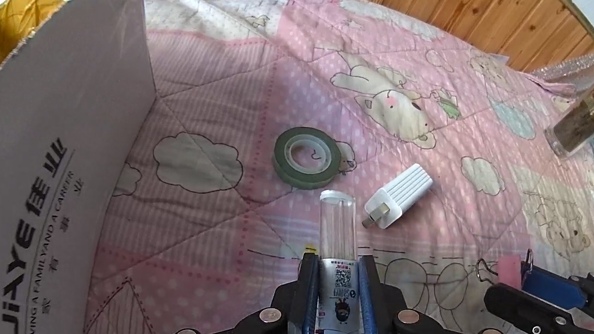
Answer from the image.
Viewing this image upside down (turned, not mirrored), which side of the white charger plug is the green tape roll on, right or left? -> Right.
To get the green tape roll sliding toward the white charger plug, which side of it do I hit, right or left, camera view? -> Left.
